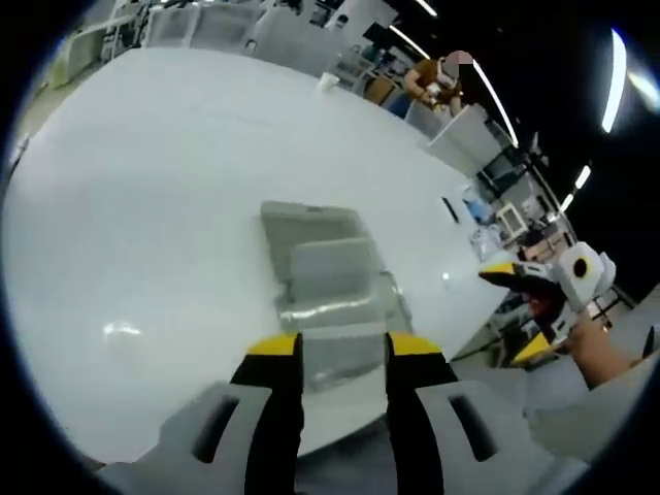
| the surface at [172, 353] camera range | 0.149 m. |
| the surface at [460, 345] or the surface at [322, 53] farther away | The surface at [322, 53]. |
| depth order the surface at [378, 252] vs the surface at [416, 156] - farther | The surface at [416, 156]. |
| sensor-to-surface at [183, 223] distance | 0.224 m. |
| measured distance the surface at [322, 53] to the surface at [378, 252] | 1.139 m. |
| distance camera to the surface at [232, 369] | 0.177 m. |
